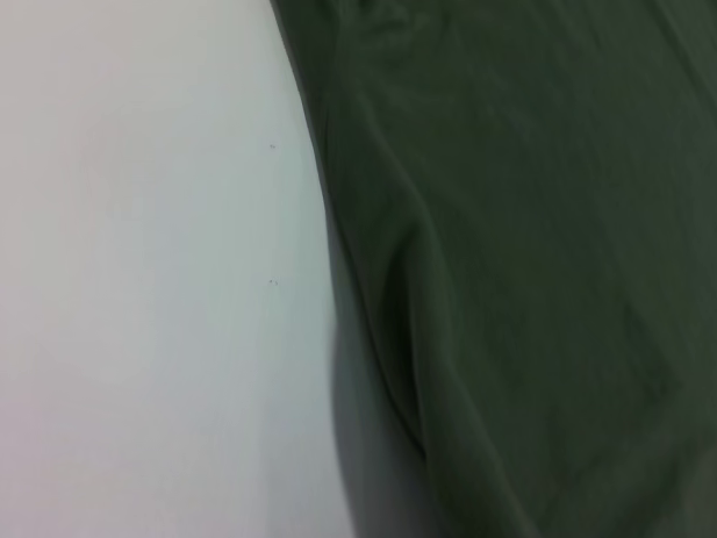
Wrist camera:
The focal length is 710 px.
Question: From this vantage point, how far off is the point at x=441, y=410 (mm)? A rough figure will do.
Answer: 214

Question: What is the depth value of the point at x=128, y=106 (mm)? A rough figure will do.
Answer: 195

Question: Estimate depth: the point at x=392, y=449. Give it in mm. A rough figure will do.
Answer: 212

